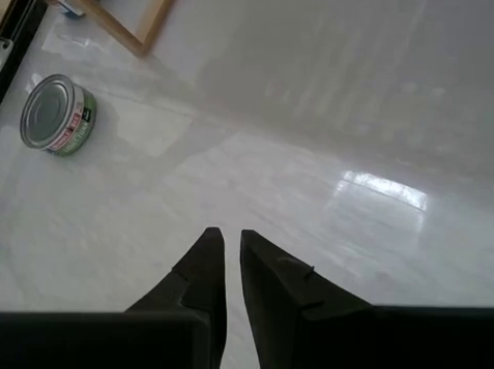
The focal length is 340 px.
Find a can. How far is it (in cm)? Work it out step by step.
Pixel: (57, 120)
Edge pixels: (47, 150), (70, 81)
Apparent size = sqrt((70 - 47)^2 + (150 - 81)^2) = 73 px
Real size: about 7.7 cm
Depth = focal length * real size / apparent size = 340 * 7.7 / 73 = 35.9 cm
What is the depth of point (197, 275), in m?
0.072
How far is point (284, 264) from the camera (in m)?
0.079
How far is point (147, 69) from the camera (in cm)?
34.7
